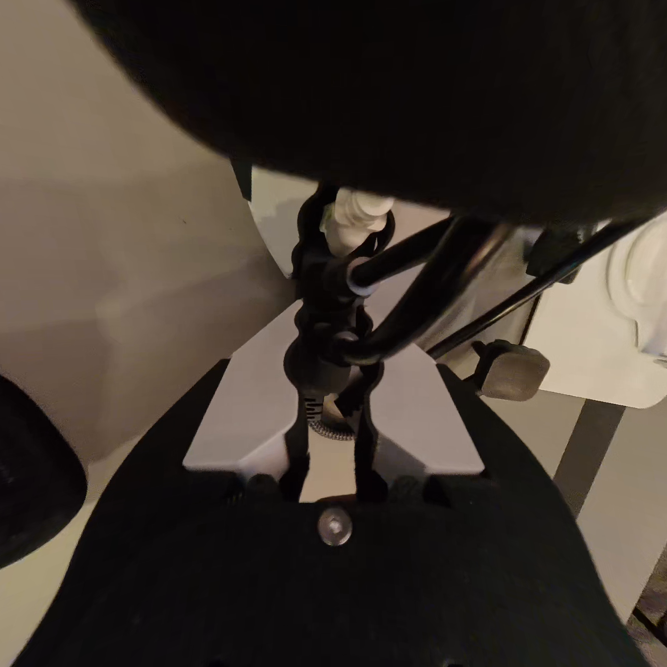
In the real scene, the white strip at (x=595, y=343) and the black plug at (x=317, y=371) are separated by 233 mm, point to point.
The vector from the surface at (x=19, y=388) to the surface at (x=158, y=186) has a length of 139 mm.
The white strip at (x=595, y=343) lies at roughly 221 mm from the camera.
